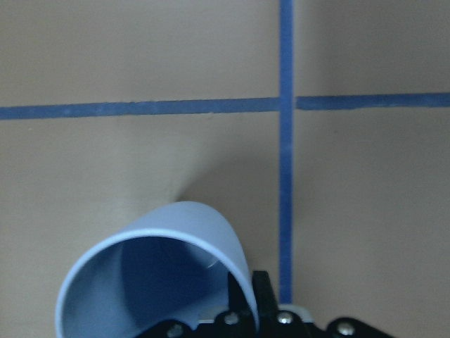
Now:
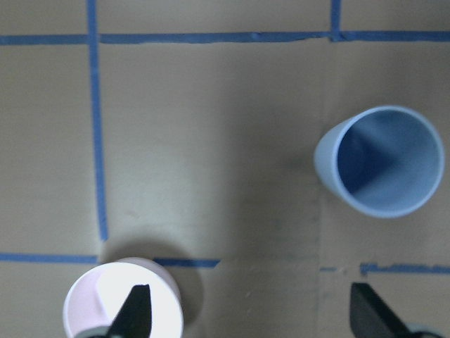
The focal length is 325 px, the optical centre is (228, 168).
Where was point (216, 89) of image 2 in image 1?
out of view
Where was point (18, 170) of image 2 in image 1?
hidden
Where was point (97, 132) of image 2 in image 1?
[285, 234]
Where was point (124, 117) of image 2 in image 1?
[327, 214]
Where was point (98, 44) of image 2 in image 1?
[292, 112]
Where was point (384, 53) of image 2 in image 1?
out of view
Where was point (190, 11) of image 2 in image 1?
[429, 65]
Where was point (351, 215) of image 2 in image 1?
out of view
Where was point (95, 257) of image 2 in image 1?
out of view
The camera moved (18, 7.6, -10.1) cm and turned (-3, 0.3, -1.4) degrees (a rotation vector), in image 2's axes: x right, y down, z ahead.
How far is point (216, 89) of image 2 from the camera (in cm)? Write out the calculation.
Match in image 1: out of view, so can't triangulate
Depth by eye ≈ 33.4 cm
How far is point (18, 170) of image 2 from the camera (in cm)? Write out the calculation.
Match in image 1: hidden, so can't triangulate
Depth by eye ≈ 35.7 cm
